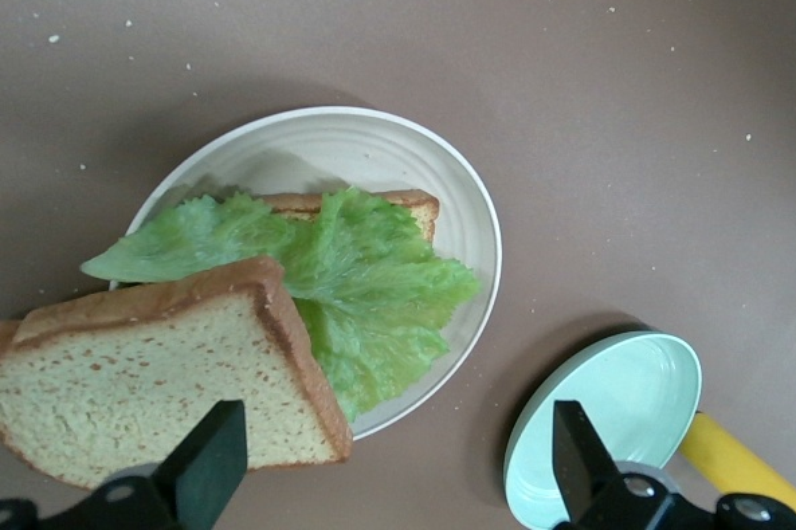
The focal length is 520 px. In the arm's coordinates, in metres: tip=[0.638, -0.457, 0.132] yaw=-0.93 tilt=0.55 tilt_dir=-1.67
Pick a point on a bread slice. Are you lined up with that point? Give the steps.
Bread slice: at (112, 375)
Spot straight below the gripper: (325, 265)
Offset right in the picture: about -0.095 m
Offset up in the picture: about -0.024 m
Picture right, in the arm's axes = (cos(yaw), sin(yaw)) = (cos(-0.93), sin(-0.93)) = (0.598, -0.802)
Picture up, in the arm's axes = (-sin(yaw), cos(yaw)) = (0.802, 0.598)
Move = offset right * picture right + offset up * picture up = -0.095 * (0.598, -0.802) + (-0.024) * (0.802, 0.598) = (-0.076, 0.062) m
New position = tip + move = (0.638, -0.457) + (-0.076, 0.062) = (0.562, -0.395) m
Distance to move = sqrt((-0.076)^2 + 0.062^2) = 0.098 m
Lined up (within 0.02 m)? 0.098 >= 0.02, so no
